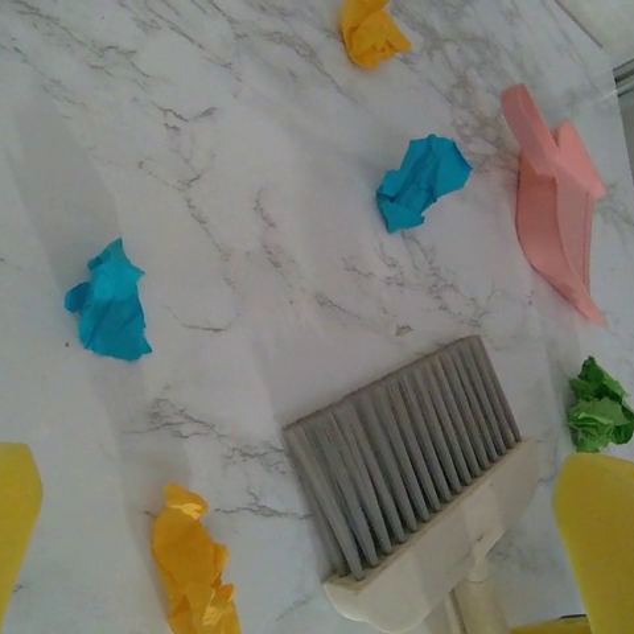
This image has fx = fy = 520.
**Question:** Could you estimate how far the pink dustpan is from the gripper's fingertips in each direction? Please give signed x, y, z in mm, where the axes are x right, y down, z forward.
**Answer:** (184, -87, 273)

